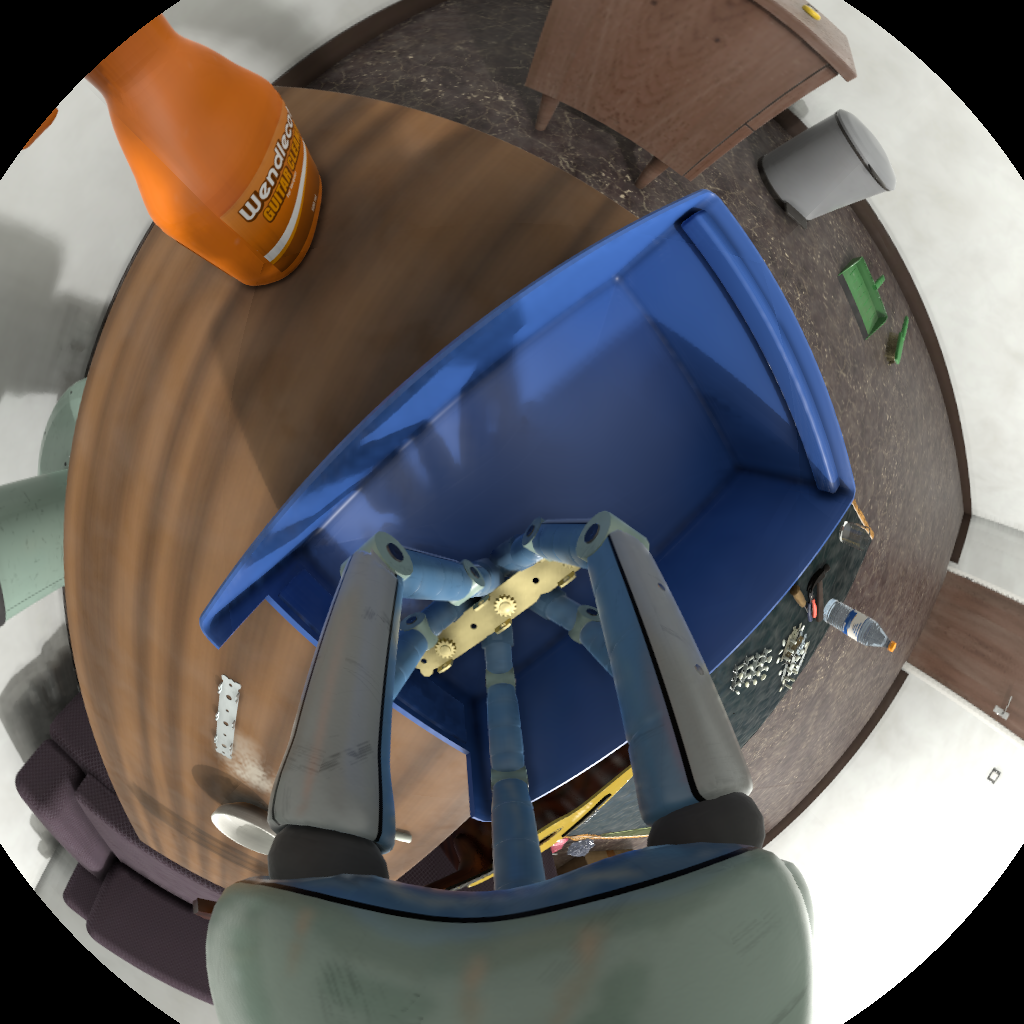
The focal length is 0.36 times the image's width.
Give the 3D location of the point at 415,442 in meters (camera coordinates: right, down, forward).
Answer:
(-0.046, -0.033, 0.169)

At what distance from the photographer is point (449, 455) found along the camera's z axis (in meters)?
0.17

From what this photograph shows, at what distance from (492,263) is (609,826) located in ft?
5.34

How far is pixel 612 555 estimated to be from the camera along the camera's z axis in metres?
0.08

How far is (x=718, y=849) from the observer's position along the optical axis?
2.0cm

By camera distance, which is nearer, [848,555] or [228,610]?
[228,610]

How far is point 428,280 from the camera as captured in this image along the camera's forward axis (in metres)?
0.15

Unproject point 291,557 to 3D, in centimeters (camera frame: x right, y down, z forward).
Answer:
(-11.0, 2.3, 15.9)

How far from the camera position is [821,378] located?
103 mm

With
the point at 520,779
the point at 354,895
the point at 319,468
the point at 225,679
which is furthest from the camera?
the point at 225,679

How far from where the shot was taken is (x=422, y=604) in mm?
188

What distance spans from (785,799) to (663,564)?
9.467 ft

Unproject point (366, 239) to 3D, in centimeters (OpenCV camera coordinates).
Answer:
(-7.5, -14.1, 14.3)

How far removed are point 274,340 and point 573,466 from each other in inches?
6.73

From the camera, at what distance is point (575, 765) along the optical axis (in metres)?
0.13

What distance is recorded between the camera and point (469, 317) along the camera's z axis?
16.3 cm

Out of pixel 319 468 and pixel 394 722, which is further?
pixel 394 722

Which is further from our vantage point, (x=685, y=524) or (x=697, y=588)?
(x=685, y=524)

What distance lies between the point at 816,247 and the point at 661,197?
2.032 feet

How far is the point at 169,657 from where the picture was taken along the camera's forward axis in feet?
0.56

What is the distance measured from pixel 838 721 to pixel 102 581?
8.949 ft

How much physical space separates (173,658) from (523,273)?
1.123ft

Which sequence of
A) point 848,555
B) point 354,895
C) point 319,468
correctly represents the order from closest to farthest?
point 354,895
point 319,468
point 848,555
